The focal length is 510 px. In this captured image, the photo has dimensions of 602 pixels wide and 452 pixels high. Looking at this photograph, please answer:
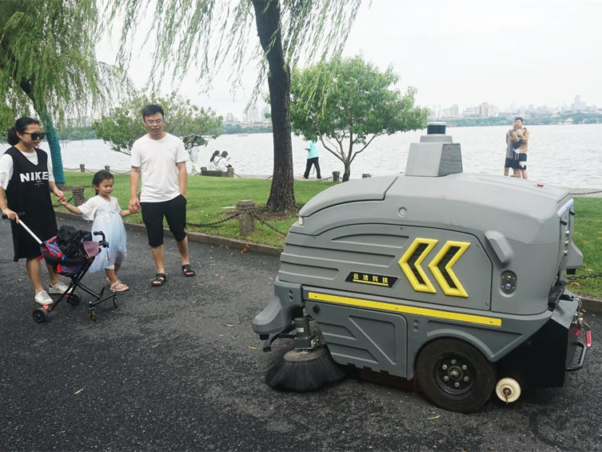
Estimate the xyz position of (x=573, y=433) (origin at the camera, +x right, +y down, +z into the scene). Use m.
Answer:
(1.50, 1.14, 2.78)

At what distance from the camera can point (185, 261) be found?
20.4 feet

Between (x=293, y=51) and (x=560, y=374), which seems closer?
(x=560, y=374)

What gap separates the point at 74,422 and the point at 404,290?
2.12 metres

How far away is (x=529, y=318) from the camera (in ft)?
9.05

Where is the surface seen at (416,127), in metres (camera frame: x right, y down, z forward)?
(4.42, -3.75, 19.37)

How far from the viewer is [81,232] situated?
4831 millimetres

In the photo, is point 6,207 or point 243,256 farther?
point 243,256

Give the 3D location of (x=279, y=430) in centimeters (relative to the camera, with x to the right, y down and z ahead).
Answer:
(-12, 116, 290)

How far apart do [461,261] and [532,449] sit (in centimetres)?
104

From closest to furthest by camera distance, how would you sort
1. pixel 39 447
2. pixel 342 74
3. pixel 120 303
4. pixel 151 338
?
1. pixel 39 447
2. pixel 151 338
3. pixel 120 303
4. pixel 342 74

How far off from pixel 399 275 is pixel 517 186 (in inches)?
36.2

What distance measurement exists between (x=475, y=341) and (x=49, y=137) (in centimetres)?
1595

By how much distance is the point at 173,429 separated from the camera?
2958 mm

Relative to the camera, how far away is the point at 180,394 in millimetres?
3360

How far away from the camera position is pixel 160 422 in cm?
302

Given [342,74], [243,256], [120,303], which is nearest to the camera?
[120,303]

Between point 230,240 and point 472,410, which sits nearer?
point 472,410

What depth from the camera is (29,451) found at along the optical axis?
2807 millimetres

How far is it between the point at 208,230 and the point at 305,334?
5.34m

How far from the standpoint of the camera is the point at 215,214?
10004 millimetres

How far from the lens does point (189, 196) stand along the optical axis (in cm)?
1316

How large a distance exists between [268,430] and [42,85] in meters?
13.4
